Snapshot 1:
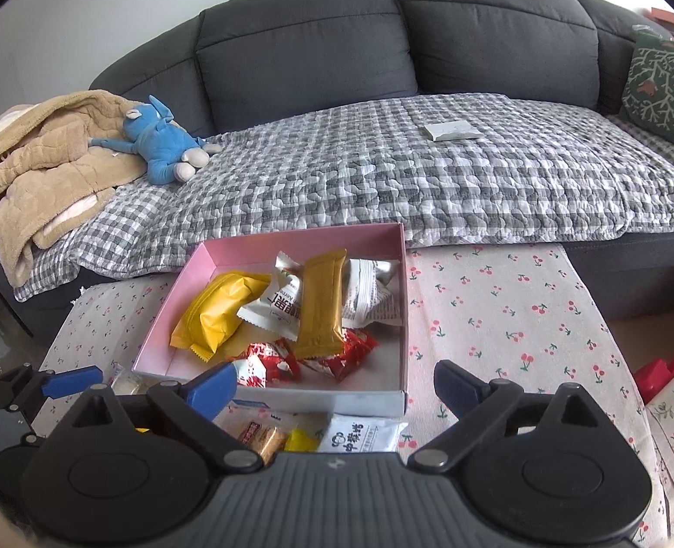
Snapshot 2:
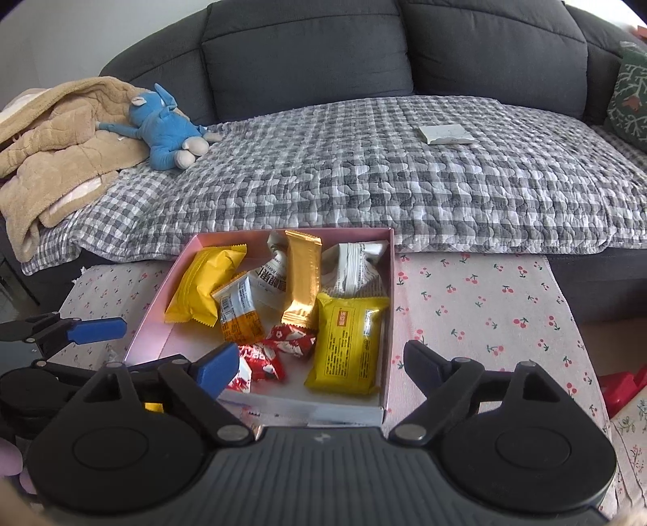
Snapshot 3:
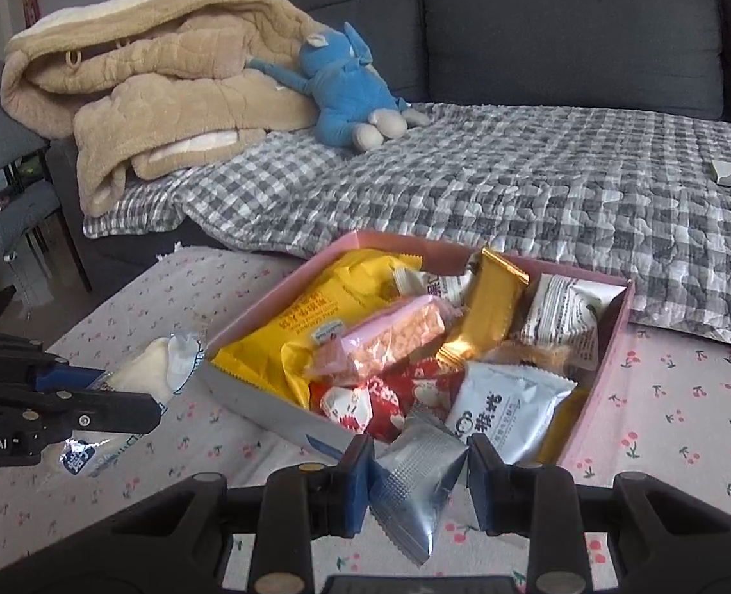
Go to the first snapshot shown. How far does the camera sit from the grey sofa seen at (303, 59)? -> 26.8 inches
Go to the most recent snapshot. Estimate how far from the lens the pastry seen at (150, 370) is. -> 7.8 inches
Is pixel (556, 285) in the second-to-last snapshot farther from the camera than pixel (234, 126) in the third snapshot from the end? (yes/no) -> No
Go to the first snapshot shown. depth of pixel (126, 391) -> 10.9 inches
